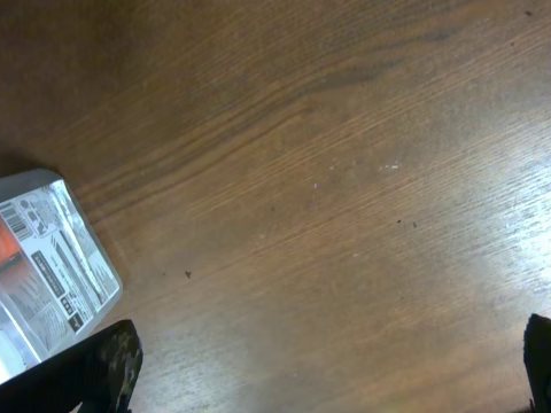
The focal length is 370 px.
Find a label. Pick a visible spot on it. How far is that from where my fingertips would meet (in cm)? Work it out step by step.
Where the fingertips would meet: at (317, 341), depth ~ 9.5 cm
Label: at (77, 279), depth ~ 23.5 cm
Forward = object depth - fingertip depth = 23.5 - 9.5 = 14.0 cm
Right of the fingertips ~ -15.3 cm
Down from the fingertips ~ 1.2 cm
Total distance = sqrt(forward**2 + right**2 + down**2) = sqrt(14.0**2 + (-15.3)**2 + 1.2**2) = 20.8 cm
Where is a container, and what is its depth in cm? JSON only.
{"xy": [37, 280], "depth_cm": 20.8}
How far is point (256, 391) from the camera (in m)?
0.328
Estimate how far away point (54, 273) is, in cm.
22.2
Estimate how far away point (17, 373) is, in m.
0.198
